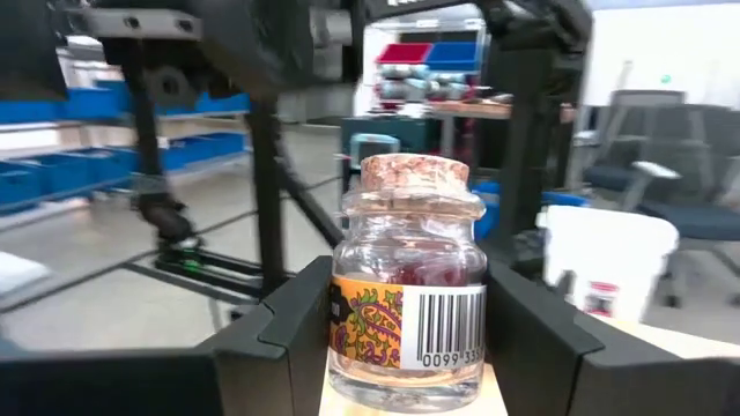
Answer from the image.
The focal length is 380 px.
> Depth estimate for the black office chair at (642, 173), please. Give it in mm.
roughly 2040 mm
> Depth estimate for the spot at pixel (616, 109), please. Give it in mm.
roughly 2991 mm
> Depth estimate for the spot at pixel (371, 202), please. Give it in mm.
roughly 90 mm
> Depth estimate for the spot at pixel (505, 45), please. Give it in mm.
roughly 384 mm
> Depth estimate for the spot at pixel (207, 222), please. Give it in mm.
roughly 3110 mm
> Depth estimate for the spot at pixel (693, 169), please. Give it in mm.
roughly 2317 mm
